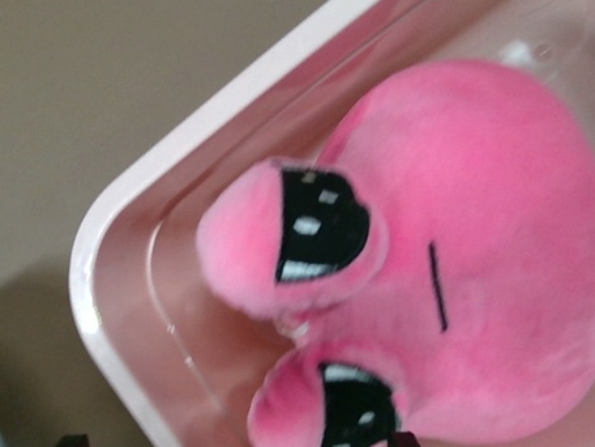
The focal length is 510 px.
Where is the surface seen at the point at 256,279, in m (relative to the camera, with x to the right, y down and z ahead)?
(-0.013, 0.018, 0.160)

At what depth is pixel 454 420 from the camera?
208mm

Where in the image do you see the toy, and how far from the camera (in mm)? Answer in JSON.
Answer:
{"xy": [492, 271], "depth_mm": 194}

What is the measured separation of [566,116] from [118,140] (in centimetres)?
27.8

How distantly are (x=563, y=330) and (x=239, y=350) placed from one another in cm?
18.7

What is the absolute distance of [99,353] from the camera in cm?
21.1

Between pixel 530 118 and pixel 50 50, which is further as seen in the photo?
pixel 50 50

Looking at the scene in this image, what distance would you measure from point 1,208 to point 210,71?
0.194 metres

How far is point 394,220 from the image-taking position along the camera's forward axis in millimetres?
191

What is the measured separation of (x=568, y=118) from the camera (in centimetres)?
21.9

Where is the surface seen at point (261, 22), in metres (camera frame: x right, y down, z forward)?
(-0.024, -0.129, 0.336)

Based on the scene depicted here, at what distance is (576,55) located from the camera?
305 mm

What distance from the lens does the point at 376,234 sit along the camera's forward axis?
0.580ft

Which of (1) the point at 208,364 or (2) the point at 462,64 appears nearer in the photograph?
(2) the point at 462,64

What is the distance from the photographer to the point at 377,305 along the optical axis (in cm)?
18.8

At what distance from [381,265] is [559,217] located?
0.074 meters

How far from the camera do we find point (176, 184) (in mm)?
232

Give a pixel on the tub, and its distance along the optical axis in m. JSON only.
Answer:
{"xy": [114, 322], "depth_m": 0.221}

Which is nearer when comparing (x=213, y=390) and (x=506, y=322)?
(x=506, y=322)
